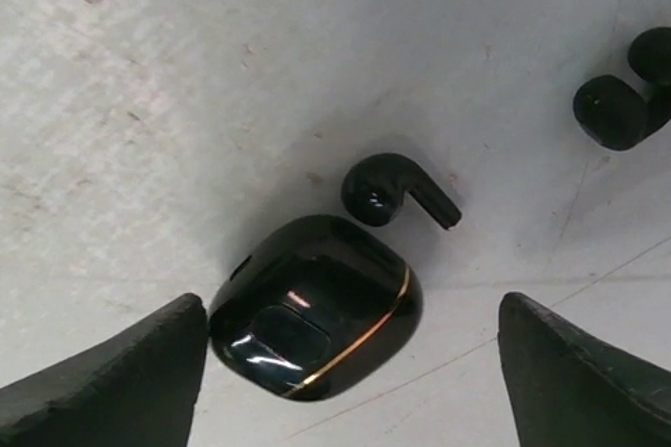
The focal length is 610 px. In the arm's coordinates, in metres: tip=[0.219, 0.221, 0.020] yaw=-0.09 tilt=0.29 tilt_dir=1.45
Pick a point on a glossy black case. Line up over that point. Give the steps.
Glossy black case: pixel (314, 306)
Where the gripper would land: (349, 304)
Offset right in the picture ≈ -0.008 m
Offset up in the picture ≈ 0.007 m
Picture right, in the arm's axes = (cos(yaw), sin(yaw)) = (cos(-0.09), sin(-0.09)) = (0.996, -0.090)
Picture up, in the arm's axes = (-sin(yaw), cos(yaw)) = (0.090, 0.996)
Move = offset right × picture right + offset up × picture up = -0.008 × (0.996, -0.090) + 0.007 × (0.090, 0.996) = (-0.007, 0.008) m
Goal = tip + move = (0.219, 0.221) + (-0.007, 0.008) = (0.212, 0.229) m
Distance to move = √((-0.007)² + 0.008²) = 0.011 m
Lined up before moving (within 0.02 m)? 0.011 < 0.02, so yes
